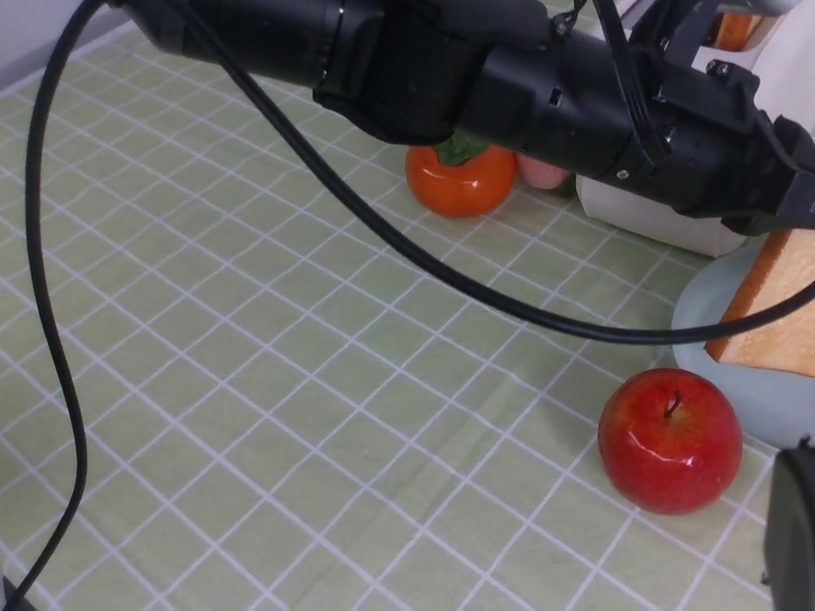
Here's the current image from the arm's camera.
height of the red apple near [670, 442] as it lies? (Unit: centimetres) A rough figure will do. 7 cm
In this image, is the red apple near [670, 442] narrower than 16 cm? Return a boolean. True
